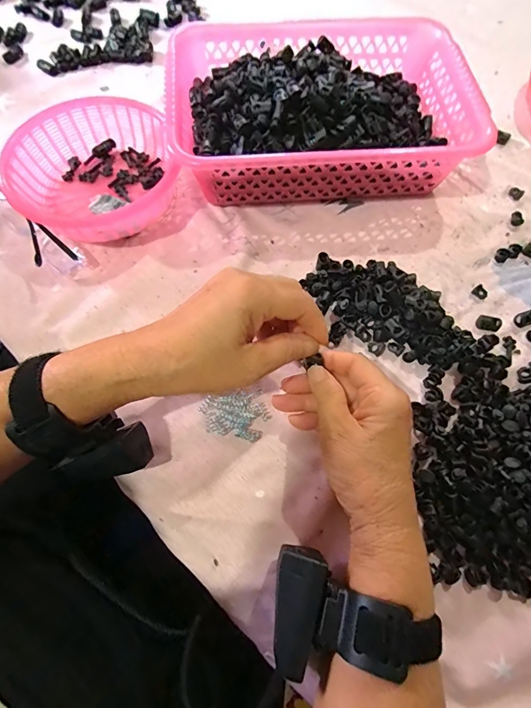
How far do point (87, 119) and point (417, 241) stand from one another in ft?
1.255

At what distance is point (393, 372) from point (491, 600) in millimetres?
183

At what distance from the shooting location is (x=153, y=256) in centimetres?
38.2

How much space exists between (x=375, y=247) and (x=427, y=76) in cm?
22.7

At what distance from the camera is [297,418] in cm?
29.7

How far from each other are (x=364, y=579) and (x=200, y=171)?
1.149 feet

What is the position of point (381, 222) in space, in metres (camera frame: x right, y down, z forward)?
(0.125, -0.140, 0.407)

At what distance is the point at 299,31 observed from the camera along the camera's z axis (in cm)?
43.0

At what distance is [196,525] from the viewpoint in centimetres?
28.0

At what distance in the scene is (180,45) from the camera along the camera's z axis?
40.6 cm

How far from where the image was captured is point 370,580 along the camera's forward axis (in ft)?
0.716

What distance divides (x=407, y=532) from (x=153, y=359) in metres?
0.185

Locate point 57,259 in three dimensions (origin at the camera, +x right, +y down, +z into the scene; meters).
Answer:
(-0.204, -0.092, 0.376)

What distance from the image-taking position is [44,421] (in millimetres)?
229

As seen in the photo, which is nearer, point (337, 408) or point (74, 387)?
point (74, 387)

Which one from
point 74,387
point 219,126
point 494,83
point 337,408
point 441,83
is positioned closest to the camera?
point 74,387

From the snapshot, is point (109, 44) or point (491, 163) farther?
point (109, 44)

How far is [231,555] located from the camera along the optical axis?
271 mm

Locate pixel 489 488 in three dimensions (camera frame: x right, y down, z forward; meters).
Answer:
(0.170, 0.102, 0.277)

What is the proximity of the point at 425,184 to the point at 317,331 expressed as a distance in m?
0.244

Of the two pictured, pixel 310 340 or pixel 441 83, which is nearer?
pixel 310 340

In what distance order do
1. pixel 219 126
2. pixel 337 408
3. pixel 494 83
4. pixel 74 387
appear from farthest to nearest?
pixel 494 83 → pixel 219 126 → pixel 337 408 → pixel 74 387

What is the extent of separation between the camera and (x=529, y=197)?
1.383 feet
